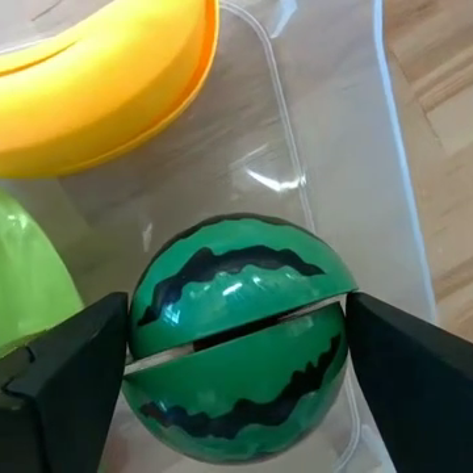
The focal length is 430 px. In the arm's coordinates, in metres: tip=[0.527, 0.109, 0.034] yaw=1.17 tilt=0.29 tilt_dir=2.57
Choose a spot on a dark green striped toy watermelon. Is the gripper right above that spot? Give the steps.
Dark green striped toy watermelon: pixel (237, 342)
Spot straight below the gripper: (246, 314)
Gap right in the picture ≈ -0.005 m
Gap up in the picture ≈ 0.000 m
Picture right, in the arm's axes = (cos(yaw), sin(yaw)) = (cos(1.17), sin(1.17)) = (0.390, 0.921)
Picture up, in the arm's axes = (-sin(yaw), cos(yaw)) = (-0.921, 0.390)
Move = gap right · picture right + gap up · picture up = -0.005 · (0.390, 0.921) + 0.000 · (-0.921, 0.390) = (-0.002, -0.005) m
Goal = tip + move = (0.527, 0.109) + (-0.002, -0.005) = (0.525, 0.104) m
Distance to move = √((-0.002)² + (-0.005)²) = 0.005 m
Lined up (within 0.02 m)? 0.005 < 0.02, so yes
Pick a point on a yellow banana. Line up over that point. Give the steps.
Yellow banana: pixel (45, 93)
Spot straight below the gripper: (246, 314)
Gap right in the picture ≈ -0.049 m
Gap up in the picture ≈ 0.055 m
Picture right, in the arm's axes = (cos(yaw), sin(yaw)) = (cos(1.17), sin(1.17)) = (0.390, 0.921)
Picture up, in the arm's axes = (-sin(yaw), cos(yaw)) = (-0.921, 0.390)
Move = gap right · picture right + gap up · picture up = -0.049 · (0.390, 0.921) + 0.055 · (-0.921, 0.390) = (-0.070, -0.024) m
Goal = tip + move = (0.527, 0.109) + (-0.070, -0.024) = (0.457, 0.085) m
Distance to move = √((-0.070)² + (-0.024)²) = 0.074 m
Already lined up (within 0.02 m)? 0.074 ≥ 0.02, so no
